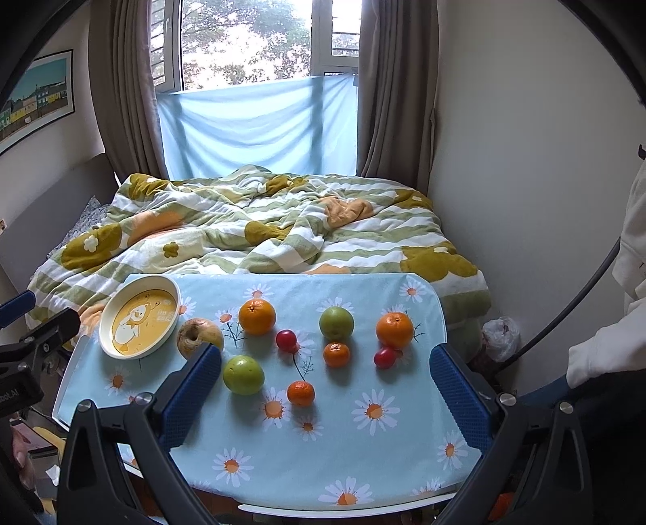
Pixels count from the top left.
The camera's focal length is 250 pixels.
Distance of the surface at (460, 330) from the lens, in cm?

60.3 cm

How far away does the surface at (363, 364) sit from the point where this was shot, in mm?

342 mm

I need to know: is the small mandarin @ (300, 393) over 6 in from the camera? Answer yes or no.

Yes

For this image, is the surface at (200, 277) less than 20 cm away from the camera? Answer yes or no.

No

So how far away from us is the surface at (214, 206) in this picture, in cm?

97.5 cm

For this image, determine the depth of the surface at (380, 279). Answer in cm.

47.1 cm

